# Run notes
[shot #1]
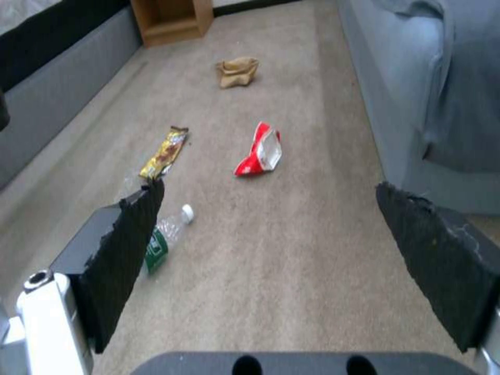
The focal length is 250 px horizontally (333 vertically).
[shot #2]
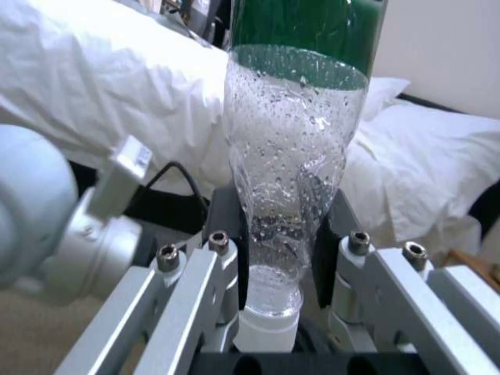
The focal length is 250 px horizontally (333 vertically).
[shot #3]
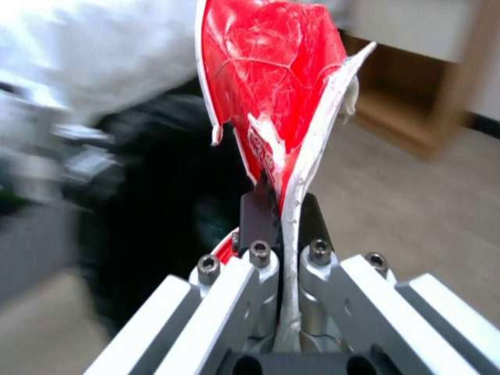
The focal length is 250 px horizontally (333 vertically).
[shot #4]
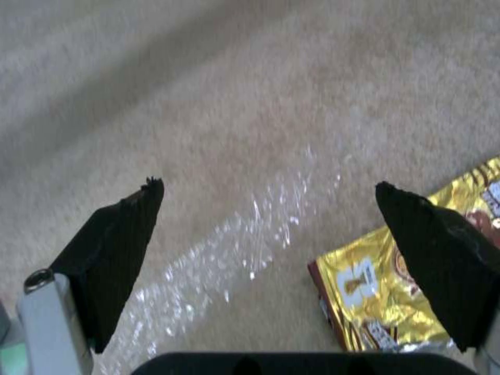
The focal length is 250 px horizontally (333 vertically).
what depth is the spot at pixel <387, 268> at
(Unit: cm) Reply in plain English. Seen from the camera, the spot at pixel <387, 268> lies at a depth of 17.9 centimetres.
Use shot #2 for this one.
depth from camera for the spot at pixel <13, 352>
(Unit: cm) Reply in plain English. The spot at pixel <13, 352> lies at roughly 55.9 centimetres from the camera.
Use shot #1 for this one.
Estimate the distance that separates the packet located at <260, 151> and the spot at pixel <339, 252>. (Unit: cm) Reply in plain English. Measured in 3D, the distance from the packet located at <260, 151> to the spot at pixel <339, 252> is 27.5 centimetres.
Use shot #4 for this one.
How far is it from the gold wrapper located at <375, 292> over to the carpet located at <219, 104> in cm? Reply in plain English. The distance from the gold wrapper located at <375, 292> to the carpet located at <219, 104> is 19.2 centimetres.
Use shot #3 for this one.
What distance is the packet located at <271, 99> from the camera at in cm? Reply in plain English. Measured from the camera, the packet located at <271, 99> is 12.7 centimetres away.
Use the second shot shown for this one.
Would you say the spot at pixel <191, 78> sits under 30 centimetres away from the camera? no
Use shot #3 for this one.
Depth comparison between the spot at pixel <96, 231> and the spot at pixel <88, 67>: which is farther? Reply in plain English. Of the spot at pixel <96, 231> and the spot at pixel <88, 67>, the one sitting further away is the spot at pixel <88, 67>.
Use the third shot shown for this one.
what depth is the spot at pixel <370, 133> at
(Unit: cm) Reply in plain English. In camera coordinates, the spot at pixel <370, 133> has a depth of 106.6 centimetres.
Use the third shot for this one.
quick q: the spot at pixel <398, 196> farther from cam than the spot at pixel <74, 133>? yes
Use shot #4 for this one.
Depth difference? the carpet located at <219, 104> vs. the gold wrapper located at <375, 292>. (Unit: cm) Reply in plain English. Taking the gold wrapper located at <375, 292> as the reference, the carpet located at <219, 104> is farther away by 9.1 centimetres.
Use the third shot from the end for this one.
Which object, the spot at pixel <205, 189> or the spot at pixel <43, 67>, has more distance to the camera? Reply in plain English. Of the spot at pixel <205, 189> and the spot at pixel <43, 67>, the more distant from the viewpoint is the spot at pixel <205, 189>.
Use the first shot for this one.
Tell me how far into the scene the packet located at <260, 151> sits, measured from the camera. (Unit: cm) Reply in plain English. The distance from the camera to the packet located at <260, 151> is 66.6 centimetres.
